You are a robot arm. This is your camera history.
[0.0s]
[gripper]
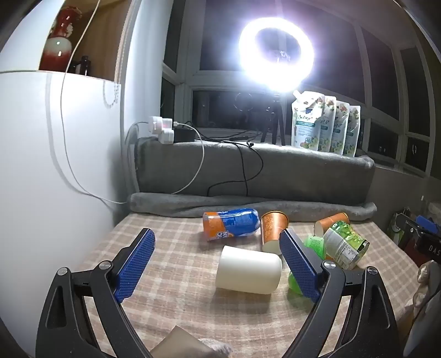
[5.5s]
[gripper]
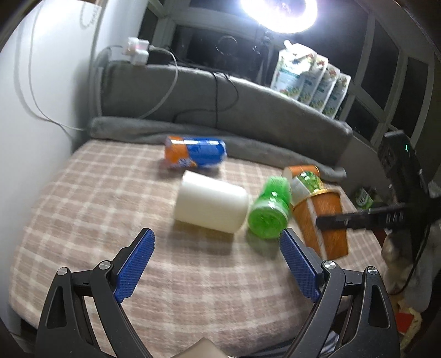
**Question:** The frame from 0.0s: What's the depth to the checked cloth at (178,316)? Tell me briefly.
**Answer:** Depth: 189 mm.

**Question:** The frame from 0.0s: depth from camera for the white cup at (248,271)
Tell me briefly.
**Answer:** About 221 mm from the camera.

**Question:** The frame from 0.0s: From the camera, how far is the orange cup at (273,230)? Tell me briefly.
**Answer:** Approximately 331 mm.

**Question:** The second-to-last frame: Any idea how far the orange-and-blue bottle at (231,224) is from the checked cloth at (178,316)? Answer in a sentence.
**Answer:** My estimate is 222 mm.

